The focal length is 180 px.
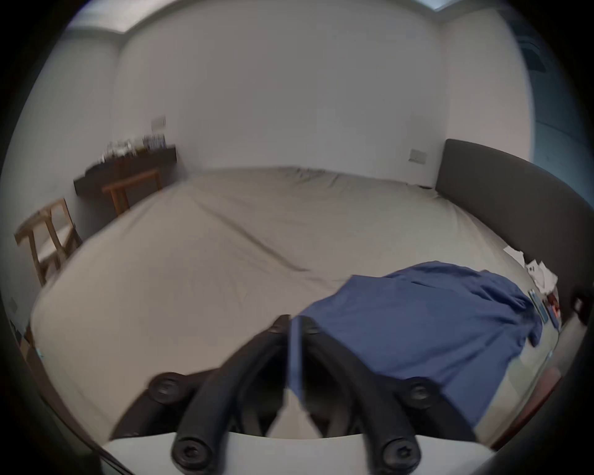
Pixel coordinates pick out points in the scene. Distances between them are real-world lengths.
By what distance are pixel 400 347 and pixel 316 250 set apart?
262mm

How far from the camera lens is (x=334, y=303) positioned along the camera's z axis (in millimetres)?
252

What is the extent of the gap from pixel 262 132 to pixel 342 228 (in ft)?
3.363

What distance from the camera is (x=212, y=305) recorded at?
25.1 cm

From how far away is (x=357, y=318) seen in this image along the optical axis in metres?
0.217

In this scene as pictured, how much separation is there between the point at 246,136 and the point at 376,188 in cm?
95.5

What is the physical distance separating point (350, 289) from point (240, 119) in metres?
1.299

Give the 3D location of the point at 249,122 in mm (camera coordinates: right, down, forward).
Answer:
(-342, -825, 1048)

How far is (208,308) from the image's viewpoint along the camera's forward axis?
24.5cm

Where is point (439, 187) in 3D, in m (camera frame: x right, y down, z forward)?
(1.216, -0.435, 1.145)

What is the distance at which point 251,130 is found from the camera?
1084 mm

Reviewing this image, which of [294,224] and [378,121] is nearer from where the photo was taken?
[294,224]

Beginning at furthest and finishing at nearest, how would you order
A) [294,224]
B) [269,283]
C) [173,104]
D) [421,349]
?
1. [173,104]
2. [294,224]
3. [269,283]
4. [421,349]

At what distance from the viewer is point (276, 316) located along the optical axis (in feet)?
0.805

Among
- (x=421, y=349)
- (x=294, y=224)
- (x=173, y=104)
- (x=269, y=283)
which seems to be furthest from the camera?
(x=173, y=104)

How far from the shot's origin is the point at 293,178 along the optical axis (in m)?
0.880

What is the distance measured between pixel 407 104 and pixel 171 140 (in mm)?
1902

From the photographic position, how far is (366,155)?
1.178 metres

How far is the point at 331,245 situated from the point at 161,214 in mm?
587

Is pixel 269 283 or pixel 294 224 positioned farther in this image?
pixel 294 224

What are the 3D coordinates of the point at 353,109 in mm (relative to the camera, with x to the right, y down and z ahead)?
(397, -911, 993)

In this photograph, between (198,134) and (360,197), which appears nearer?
(360,197)

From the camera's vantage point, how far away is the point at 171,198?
24.95 inches
